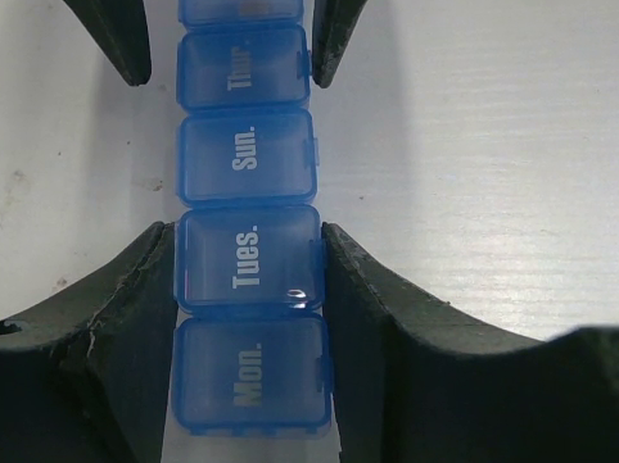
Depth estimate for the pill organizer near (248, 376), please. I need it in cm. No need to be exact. 12 centimeters from the camera.
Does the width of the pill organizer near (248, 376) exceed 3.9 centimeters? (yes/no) no
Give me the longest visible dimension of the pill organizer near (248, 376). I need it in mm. Maybe 39 millimeters.
